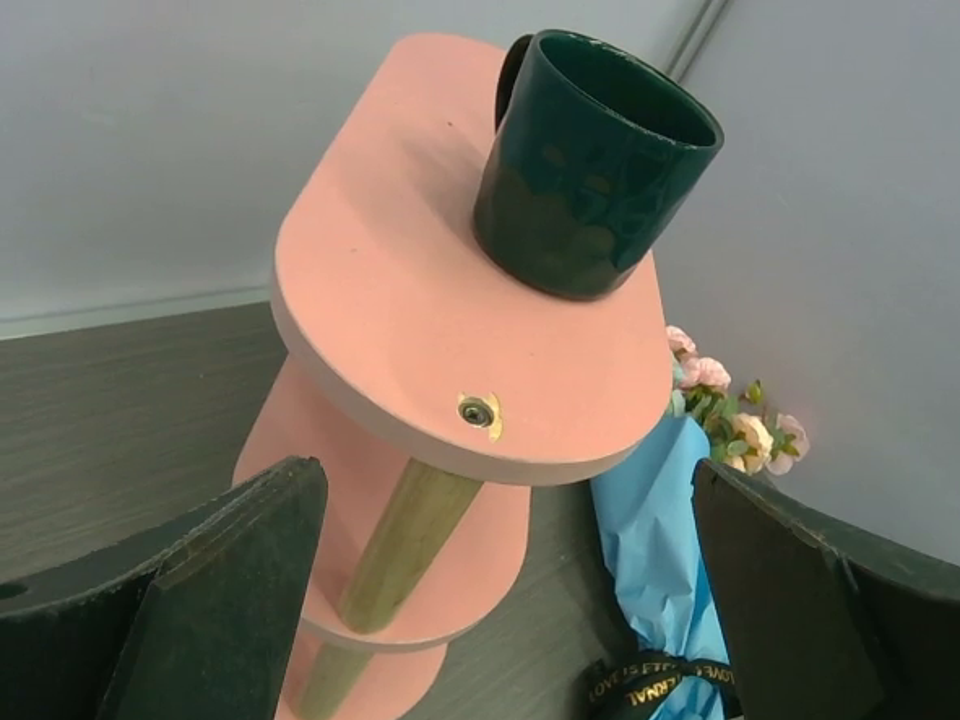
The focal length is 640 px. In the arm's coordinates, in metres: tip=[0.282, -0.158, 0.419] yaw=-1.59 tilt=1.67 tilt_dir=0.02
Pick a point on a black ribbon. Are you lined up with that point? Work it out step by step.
Black ribbon: at (626, 694)
Where the gripper would land if lowered vertically: (445, 570)
Error right in the picture ≈ 0.236 m
Error up in the picture ≈ 0.100 m, ignoring height (the point only appears below the landing spot because of the viewpoint)
Picture right, in the arm's axes = (cos(yaw), sin(yaw)) = (cos(-1.59), sin(-1.59)) = (-0.019, -1.000)
Picture up, in the arm's axes = (-sin(yaw), cos(yaw)) = (1.000, -0.019)
Move = error right * picture right + error up * picture up = 0.236 * (-0.019, -1.000) + 0.100 * (1.000, -0.019) = (0.096, -0.238) m
Target = tip + move = (0.282, -0.158) + (0.096, -0.238) = (0.378, -0.396) m
Distance to move = sqrt(0.096^2 + (-0.238)^2) = 0.257 m
Lined up (within 0.02 m)? 0.257 >= 0.02, so no
